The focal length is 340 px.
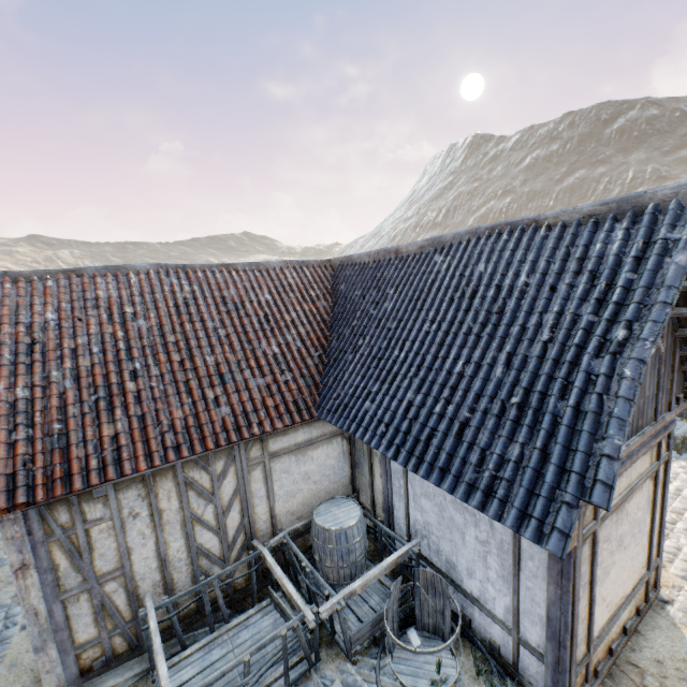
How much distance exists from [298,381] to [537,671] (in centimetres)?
530

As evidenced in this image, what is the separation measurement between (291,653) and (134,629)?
242 cm

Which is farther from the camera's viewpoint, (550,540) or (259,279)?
(259,279)

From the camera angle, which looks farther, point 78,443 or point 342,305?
point 342,305

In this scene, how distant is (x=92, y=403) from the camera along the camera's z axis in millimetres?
5262

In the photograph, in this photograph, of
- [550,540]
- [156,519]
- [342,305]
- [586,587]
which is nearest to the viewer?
[550,540]

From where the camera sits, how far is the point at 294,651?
504cm

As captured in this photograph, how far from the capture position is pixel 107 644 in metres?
5.00

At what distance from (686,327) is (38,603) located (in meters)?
9.52

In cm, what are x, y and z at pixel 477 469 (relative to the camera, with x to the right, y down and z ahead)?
(145, 137, 373)

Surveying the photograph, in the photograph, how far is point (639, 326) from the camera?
3.34 metres

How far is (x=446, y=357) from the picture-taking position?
16.2ft

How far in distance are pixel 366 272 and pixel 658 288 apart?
5.36 metres

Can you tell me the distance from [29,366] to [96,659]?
4.42 meters

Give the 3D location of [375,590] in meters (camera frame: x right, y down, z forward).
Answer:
(0.55, 4.26, 5.91)

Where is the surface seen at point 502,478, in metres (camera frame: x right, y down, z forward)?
(1.62, 1.37, 3.48)

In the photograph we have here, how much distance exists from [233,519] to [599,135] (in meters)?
106

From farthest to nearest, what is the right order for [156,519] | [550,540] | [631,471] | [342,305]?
1. [342,305]
2. [156,519]
3. [631,471]
4. [550,540]

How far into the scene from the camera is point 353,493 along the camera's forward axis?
23.9ft

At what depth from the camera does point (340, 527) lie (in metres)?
5.89

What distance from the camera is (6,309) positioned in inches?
225

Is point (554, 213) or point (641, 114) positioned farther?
point (641, 114)

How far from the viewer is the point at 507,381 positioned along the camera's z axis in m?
4.03
